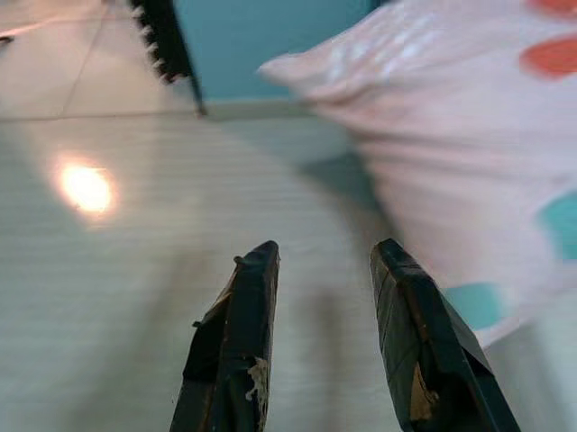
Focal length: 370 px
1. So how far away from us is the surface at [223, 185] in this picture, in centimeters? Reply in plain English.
The camera sees the surface at [223, 185] at a depth of 89.2 cm.
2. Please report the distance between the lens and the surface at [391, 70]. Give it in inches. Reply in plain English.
From the lens, the surface at [391, 70] is about 12.1 in away.
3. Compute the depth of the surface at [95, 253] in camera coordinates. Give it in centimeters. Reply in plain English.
In this image, the depth of the surface at [95, 253] is roughly 83.4 cm.
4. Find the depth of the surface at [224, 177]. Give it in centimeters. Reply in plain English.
From the viewpoint of this photo, the surface at [224, 177] is 90.4 cm away.
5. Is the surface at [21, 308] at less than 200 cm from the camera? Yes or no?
Yes.
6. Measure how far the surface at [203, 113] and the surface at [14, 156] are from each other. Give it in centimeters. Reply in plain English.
The surface at [203, 113] and the surface at [14, 156] are 49.8 cm apart.
